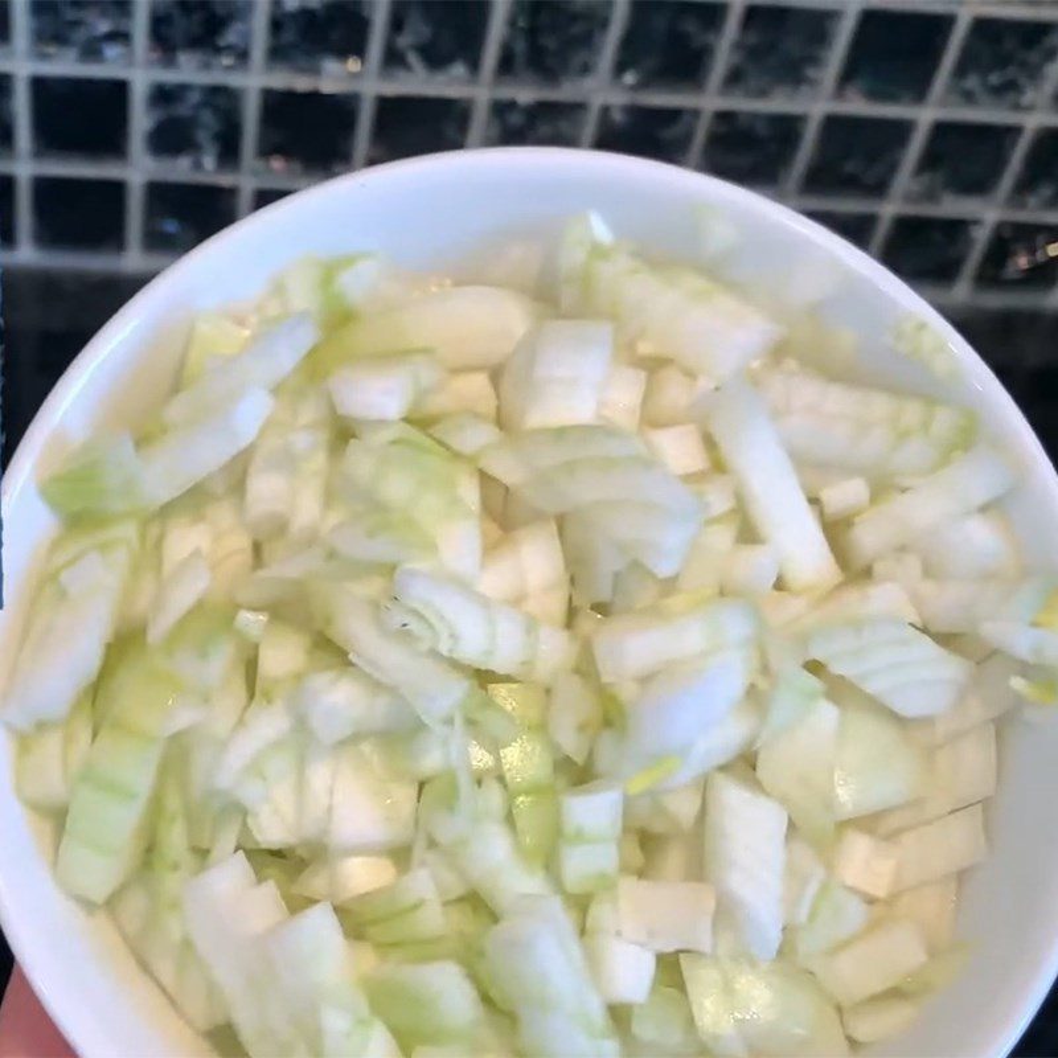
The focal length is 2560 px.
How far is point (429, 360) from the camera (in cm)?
44.8
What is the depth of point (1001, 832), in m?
0.455
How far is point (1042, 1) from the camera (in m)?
0.479
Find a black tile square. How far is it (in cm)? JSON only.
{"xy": [962, 160], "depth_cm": 51.2}
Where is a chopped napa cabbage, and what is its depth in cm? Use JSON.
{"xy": [117, 778], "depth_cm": 42.5}
